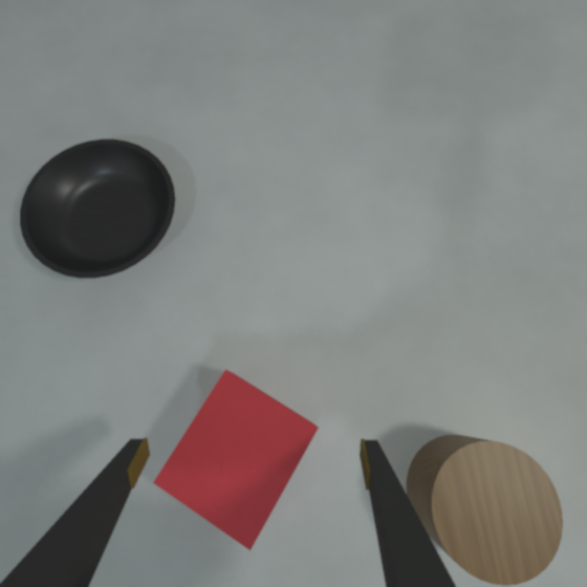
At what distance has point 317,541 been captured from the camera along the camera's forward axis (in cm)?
17.1

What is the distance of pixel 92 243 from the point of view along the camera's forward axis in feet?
0.666

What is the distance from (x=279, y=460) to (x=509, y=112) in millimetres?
227

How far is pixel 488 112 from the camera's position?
230 mm

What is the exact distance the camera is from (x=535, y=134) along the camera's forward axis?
0.226 metres

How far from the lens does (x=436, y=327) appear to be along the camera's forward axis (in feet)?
0.642

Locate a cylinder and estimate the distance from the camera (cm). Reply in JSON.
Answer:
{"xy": [486, 507], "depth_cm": 14.4}

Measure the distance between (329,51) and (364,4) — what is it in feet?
0.144

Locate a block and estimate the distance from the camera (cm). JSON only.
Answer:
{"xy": [237, 458], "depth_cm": 15.5}

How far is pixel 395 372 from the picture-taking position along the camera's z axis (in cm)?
19.0

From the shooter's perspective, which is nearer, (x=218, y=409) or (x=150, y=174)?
(x=218, y=409)

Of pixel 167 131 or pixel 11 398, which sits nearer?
pixel 11 398

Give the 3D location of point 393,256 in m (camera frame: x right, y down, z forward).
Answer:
(0.052, -0.019, 0.206)

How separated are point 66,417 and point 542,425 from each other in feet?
0.723

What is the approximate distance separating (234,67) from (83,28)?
0.099 m

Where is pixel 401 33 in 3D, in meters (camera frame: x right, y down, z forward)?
(0.067, -0.161, 0.245)

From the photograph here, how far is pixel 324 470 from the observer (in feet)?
0.585

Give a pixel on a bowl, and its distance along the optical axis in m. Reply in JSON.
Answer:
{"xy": [98, 209], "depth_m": 0.208}

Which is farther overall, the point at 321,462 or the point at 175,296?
the point at 175,296

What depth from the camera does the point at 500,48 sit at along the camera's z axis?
24.2 centimetres
